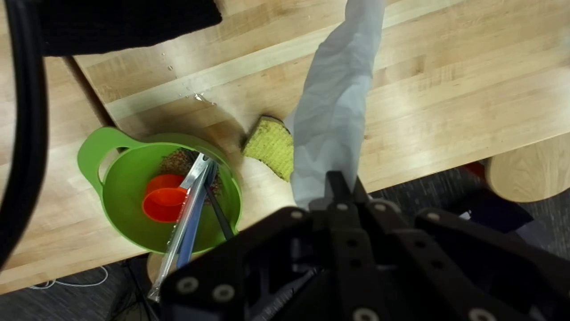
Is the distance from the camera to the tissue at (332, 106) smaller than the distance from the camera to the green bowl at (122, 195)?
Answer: Yes
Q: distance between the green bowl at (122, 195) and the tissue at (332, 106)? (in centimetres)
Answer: roughly 41.1 centimeters
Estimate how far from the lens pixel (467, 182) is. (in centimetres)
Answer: Roughly 182.2 centimeters.
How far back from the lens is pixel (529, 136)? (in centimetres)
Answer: Maybe 53.3 centimeters.
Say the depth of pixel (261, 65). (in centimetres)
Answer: Approximately 45.3 centimeters.
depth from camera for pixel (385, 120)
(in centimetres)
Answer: Pixel (385, 120) sits about 50.5 centimeters away.
